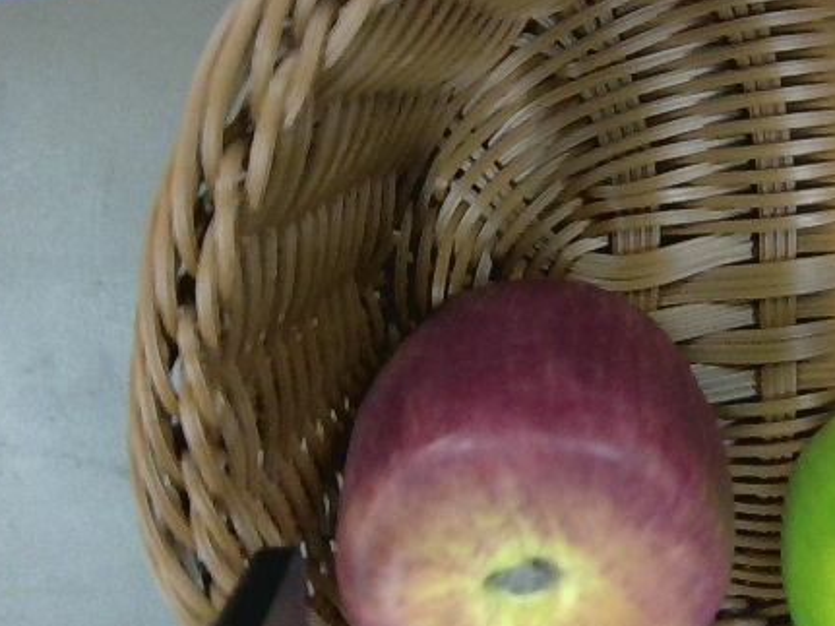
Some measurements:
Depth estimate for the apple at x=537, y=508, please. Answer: 6.0 inches
